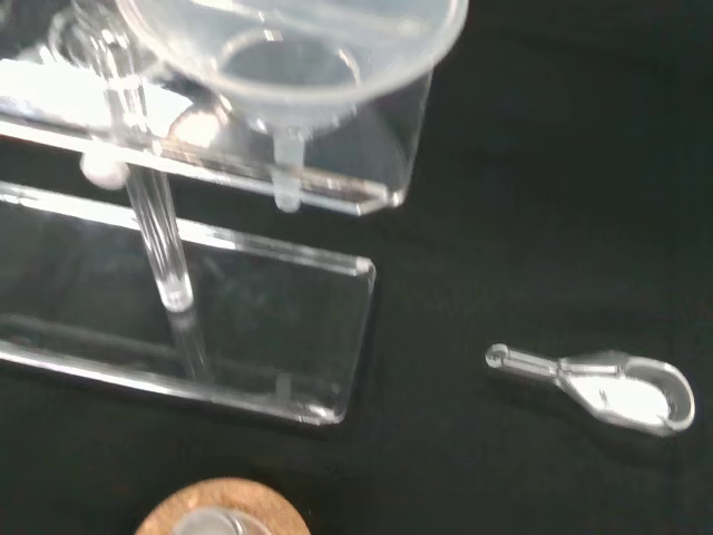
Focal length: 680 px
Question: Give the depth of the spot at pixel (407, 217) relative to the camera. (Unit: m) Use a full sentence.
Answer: The depth of the spot at pixel (407, 217) is 0.406 m.

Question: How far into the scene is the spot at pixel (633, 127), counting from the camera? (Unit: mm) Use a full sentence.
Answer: The estimated depth of the spot at pixel (633, 127) from the camera is 464 mm.

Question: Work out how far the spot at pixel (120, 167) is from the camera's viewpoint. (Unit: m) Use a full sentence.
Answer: Seen from the camera, the spot at pixel (120, 167) lies at a depth of 0.224 m.

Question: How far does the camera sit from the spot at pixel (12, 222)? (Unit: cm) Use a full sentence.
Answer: The spot at pixel (12, 222) is at a depth of 37.6 cm.

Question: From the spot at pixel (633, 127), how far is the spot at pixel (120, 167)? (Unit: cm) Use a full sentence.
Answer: Measured in 3D, the distance from the spot at pixel (633, 127) to the spot at pixel (120, 167) is 36.1 cm.

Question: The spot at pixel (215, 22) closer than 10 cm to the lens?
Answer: no

